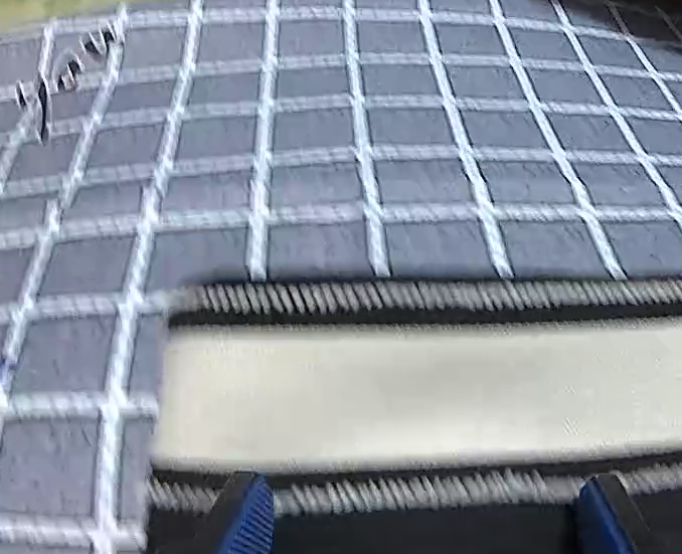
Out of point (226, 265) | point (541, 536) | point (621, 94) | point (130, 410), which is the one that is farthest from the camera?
point (621, 94)

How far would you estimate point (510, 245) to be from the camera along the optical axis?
21.6 cm

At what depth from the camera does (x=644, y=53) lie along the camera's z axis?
12.62 inches

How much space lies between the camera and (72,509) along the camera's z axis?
152 millimetres

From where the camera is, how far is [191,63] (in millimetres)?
302

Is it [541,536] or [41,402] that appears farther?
[41,402]

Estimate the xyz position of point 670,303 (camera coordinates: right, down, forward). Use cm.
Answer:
(6.9, 0.5, 11.7)

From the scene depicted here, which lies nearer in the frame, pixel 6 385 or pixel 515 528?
pixel 515 528

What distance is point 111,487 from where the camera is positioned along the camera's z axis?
6.16 inches

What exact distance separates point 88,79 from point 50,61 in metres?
0.032

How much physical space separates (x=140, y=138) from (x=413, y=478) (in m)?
0.213

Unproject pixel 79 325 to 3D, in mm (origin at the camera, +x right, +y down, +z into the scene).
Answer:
(-88, 15, 195)

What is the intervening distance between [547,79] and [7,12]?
0.406m

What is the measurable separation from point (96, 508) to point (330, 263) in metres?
0.109

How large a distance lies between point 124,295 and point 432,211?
0.376 feet

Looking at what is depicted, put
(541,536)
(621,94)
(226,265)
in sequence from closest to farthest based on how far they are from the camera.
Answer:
1. (541,536)
2. (226,265)
3. (621,94)

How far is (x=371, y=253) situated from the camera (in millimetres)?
214

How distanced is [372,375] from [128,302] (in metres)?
0.115

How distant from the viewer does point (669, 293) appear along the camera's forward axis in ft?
0.386

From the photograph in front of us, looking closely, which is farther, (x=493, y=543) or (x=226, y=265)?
(x=226, y=265)

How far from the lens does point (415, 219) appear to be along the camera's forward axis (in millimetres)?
225

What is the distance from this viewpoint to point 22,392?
17.7 centimetres

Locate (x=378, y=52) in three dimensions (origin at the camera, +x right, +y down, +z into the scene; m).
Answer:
(0.017, -0.116, 0.305)
